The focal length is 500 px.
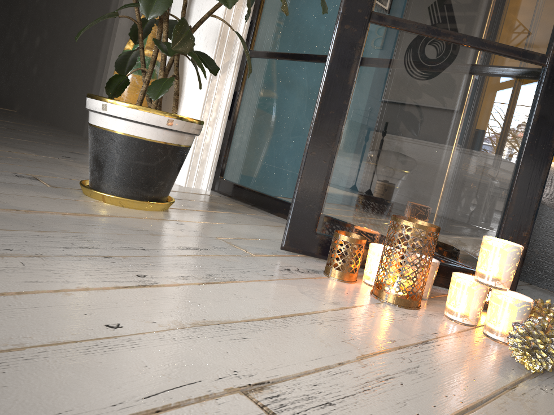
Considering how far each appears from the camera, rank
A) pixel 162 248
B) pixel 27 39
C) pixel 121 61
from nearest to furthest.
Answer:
pixel 162 248 → pixel 121 61 → pixel 27 39

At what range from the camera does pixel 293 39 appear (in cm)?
200

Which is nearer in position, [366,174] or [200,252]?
[200,252]

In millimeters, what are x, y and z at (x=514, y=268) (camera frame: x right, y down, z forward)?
(484, 123, 1029)

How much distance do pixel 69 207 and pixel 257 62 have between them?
1.16 metres

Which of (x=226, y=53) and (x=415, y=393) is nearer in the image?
(x=415, y=393)

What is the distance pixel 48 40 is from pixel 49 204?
3.38 m

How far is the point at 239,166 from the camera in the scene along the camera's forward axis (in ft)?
7.12

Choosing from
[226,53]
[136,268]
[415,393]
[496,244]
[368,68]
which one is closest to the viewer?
[415,393]

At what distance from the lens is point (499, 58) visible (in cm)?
129

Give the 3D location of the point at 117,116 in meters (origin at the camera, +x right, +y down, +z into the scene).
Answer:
(-0.44, -0.25, 1.37)

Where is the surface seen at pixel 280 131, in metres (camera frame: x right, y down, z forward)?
(0.02, -0.31, 2.01)

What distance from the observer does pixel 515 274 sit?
1.35 metres

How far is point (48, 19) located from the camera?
409 cm

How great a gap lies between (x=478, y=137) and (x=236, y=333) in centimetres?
90

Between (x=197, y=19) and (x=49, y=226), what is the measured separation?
1.45 meters

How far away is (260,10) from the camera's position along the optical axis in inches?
84.6

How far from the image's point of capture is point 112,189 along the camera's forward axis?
144cm

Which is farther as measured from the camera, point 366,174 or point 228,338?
point 366,174

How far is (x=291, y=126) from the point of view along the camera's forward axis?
6.48 feet

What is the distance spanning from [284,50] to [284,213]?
0.68 m

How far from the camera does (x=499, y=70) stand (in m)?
1.29

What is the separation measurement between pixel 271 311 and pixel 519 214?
0.81 metres
